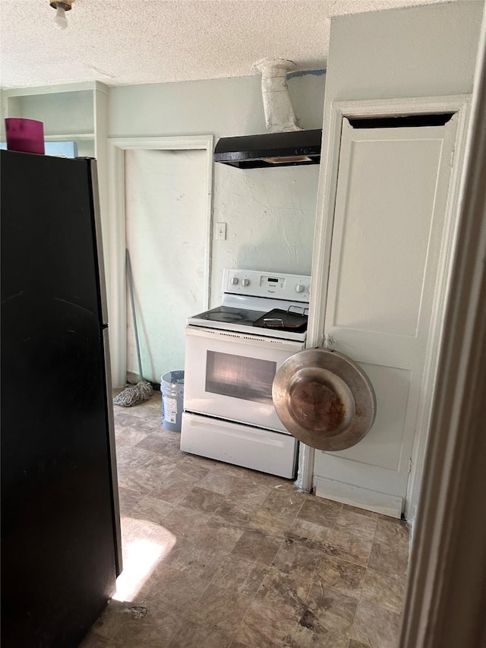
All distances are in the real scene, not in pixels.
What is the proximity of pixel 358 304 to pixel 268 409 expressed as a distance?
0.81 m

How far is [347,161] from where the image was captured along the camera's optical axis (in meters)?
2.15

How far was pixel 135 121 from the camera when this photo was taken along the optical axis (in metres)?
3.33

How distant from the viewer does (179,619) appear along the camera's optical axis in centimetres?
170

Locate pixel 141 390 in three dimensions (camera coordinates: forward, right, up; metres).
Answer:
(3.66, -0.83, -0.54)

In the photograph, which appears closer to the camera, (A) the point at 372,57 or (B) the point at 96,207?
(B) the point at 96,207

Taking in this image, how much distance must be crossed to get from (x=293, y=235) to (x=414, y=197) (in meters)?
1.02

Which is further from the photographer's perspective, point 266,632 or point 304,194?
point 304,194

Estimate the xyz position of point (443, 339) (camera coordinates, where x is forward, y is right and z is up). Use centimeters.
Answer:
(49, 22, -2)

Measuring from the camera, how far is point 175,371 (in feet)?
11.6

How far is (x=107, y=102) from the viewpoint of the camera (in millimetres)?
3377

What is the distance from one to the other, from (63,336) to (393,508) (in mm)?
1898

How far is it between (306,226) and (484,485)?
2.60 meters

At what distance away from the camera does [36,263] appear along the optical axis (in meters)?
1.24

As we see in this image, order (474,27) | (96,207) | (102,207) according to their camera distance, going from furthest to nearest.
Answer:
(102,207) > (474,27) > (96,207)

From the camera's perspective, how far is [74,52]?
2648mm

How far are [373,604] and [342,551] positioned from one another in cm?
30

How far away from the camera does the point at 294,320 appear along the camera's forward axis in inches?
107

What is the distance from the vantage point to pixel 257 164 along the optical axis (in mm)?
2910

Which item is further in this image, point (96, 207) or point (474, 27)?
point (474, 27)

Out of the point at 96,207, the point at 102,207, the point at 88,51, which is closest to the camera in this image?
the point at 96,207

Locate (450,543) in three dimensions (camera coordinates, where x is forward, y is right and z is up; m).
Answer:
(0.49, 0.23, -0.24)

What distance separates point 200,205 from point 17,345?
2437 mm
